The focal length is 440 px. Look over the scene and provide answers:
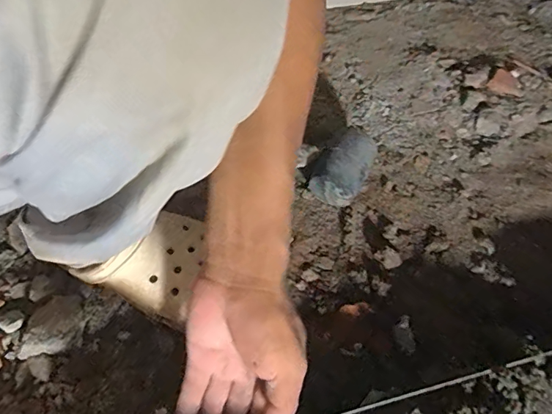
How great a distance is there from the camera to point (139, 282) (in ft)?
1.412

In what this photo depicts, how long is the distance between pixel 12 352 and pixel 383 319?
1.197ft

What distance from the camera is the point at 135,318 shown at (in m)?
0.468

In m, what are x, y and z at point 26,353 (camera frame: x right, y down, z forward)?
(-0.236, 0.138, 0.426)

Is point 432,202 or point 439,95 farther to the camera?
point 439,95

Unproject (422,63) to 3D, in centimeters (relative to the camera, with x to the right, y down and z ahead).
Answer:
(23.8, -23.2, 70.2)

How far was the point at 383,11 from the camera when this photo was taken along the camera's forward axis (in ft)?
2.578

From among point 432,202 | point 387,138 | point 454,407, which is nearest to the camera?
point 454,407

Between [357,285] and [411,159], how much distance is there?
212 mm

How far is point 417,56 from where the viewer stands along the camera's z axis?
0.708m

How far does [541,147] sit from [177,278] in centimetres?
53.7

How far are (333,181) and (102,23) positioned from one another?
0.408m

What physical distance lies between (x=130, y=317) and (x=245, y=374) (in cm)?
17.7

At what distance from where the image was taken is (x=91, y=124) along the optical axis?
0.172 metres

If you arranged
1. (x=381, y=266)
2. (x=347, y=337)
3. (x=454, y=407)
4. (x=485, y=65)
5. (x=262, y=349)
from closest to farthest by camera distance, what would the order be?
(x=262, y=349) → (x=454, y=407) → (x=347, y=337) → (x=381, y=266) → (x=485, y=65)

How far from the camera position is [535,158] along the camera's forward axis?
608 millimetres

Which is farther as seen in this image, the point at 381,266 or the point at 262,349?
the point at 381,266

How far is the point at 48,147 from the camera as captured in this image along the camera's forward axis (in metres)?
0.187

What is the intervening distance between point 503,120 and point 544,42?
221 mm

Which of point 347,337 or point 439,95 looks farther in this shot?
point 439,95

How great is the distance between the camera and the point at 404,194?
0.567m

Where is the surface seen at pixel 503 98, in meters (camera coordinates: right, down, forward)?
(0.350, -0.166, 0.668)

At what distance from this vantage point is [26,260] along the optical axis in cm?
50.3
